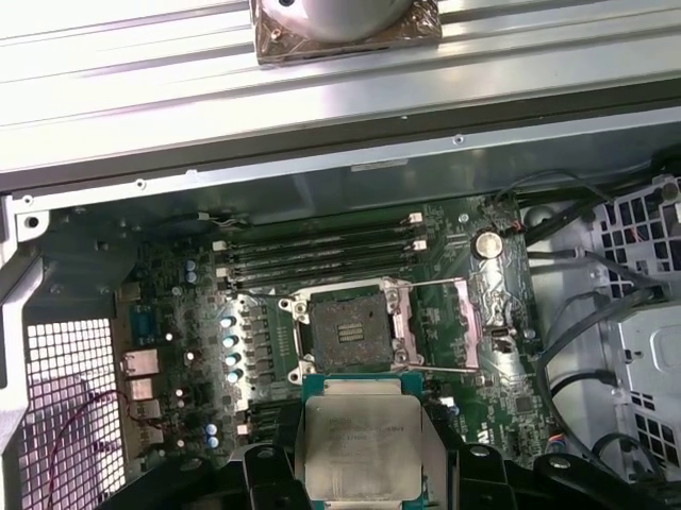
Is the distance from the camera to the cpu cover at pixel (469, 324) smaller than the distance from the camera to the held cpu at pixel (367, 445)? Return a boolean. false
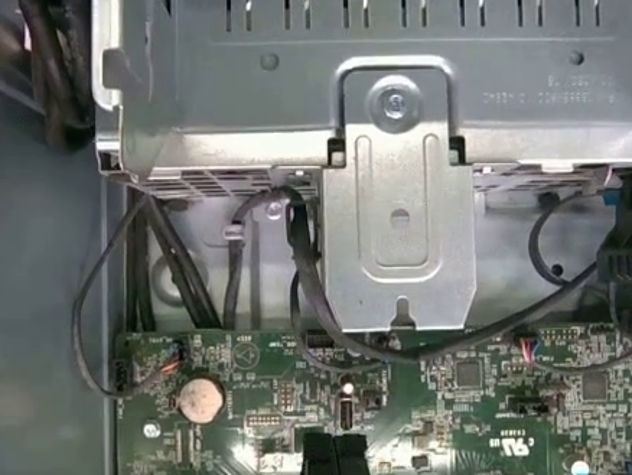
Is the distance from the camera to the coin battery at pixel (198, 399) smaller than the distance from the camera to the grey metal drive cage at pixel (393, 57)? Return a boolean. false
